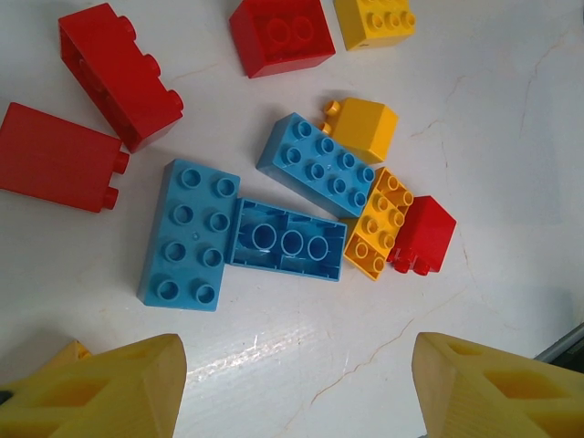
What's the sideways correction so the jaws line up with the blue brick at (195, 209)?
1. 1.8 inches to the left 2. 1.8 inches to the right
1

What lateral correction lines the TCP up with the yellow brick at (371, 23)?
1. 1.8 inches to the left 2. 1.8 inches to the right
2

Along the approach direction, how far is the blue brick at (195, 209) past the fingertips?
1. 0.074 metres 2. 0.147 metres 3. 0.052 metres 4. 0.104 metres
1

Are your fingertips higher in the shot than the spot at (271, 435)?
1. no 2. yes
2

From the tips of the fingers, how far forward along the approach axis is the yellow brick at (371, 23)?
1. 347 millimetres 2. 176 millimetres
2

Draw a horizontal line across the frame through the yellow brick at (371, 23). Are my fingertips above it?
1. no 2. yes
1

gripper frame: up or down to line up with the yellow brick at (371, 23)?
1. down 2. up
2

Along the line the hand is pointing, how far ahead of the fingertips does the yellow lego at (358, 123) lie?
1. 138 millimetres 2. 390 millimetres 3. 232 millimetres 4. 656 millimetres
1

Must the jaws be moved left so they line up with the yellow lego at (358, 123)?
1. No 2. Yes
1

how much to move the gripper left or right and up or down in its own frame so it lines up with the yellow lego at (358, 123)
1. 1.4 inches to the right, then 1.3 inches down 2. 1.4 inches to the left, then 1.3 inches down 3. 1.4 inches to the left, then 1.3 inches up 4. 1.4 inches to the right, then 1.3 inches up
4

